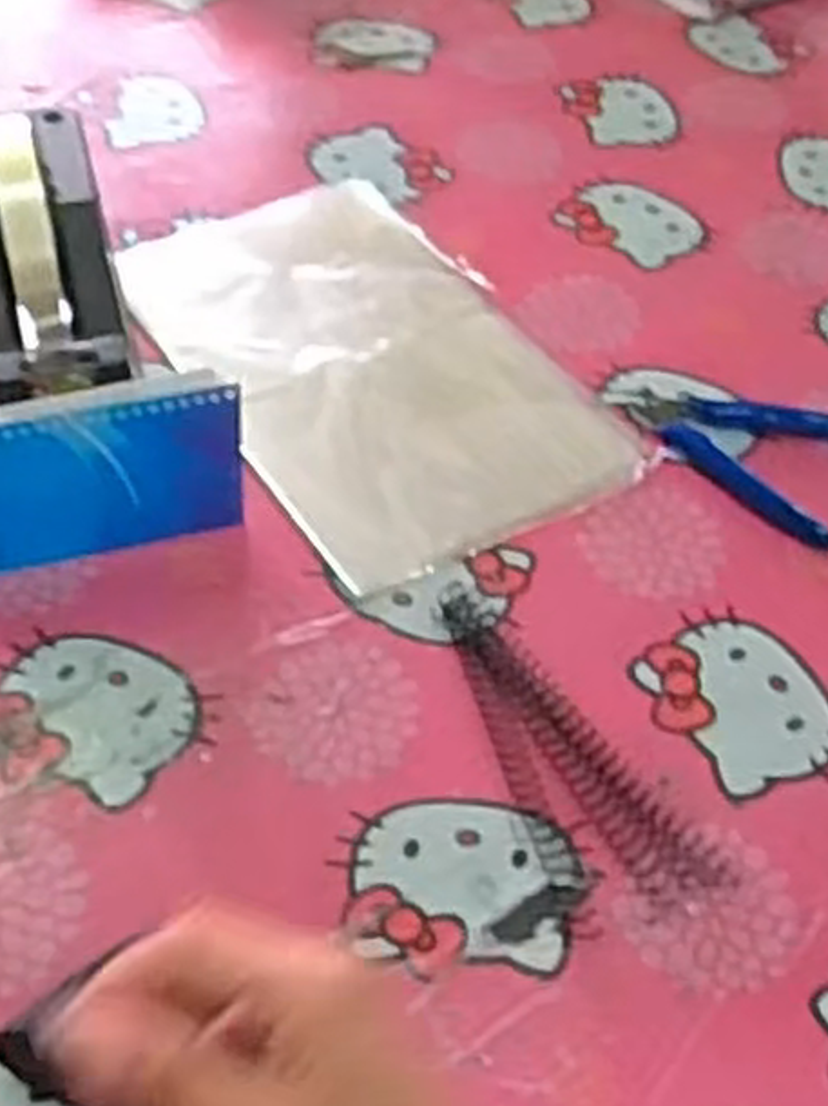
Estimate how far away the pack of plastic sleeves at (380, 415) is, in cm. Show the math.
Endpoints: (118, 254), (645, 472)
Actual size ≈ 28.8 cm
Size in pixels = √((645 - 118)² + (472 - 254)²) = 570 px
Focal length ≈ 1340 px
Depth = focal length × actual size / size in pixels = 1340 × 28.8 / 570 = 67.7 cm
